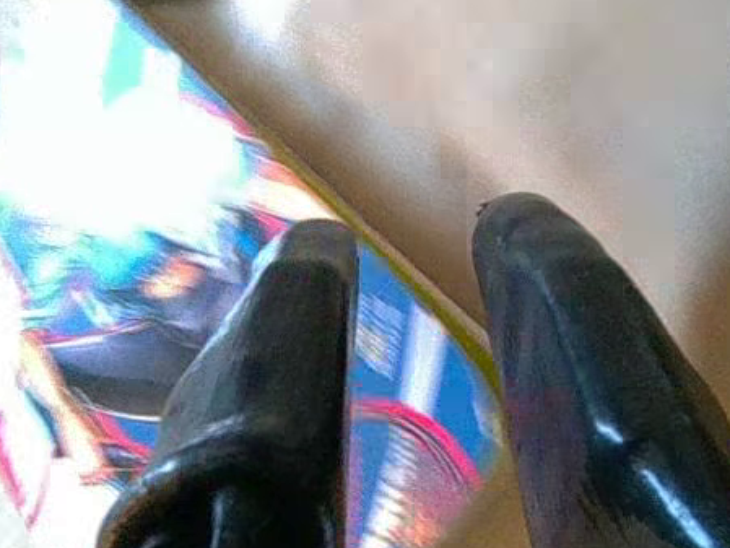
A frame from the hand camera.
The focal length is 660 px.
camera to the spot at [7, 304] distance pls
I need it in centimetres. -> 21.7
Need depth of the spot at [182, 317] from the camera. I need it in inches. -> 6.8
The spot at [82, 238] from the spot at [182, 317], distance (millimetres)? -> 51
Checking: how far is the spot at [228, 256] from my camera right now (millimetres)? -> 169
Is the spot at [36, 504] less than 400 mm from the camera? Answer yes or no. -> Yes
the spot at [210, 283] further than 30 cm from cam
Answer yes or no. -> No
